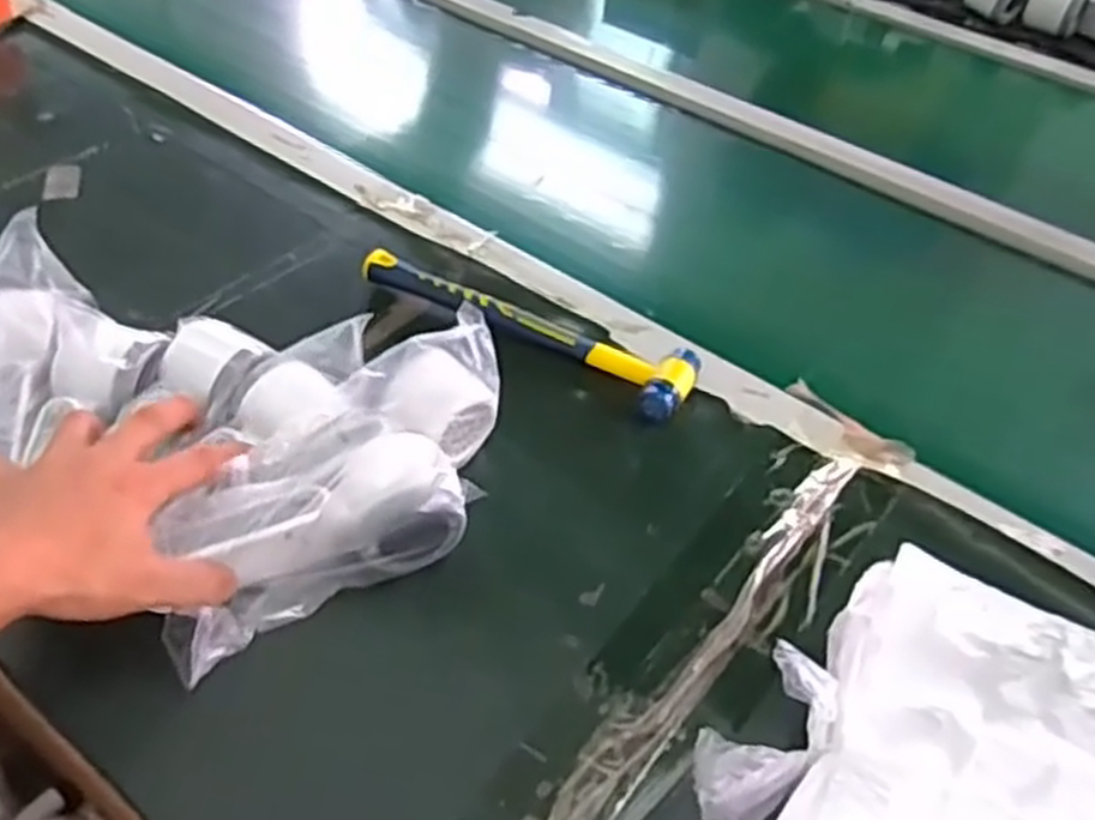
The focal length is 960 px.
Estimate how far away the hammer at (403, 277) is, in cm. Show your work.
Edges: (362, 276), (695, 386)
Physical size across the view ≈ 23.9 cm
Size in the image = √((695 − 362)² + (386 − 276)²) = 351 px
Distance = focal length × physical size ÷ size in the image = 960 × 23.9 ÷ 351 = 65.4 cm
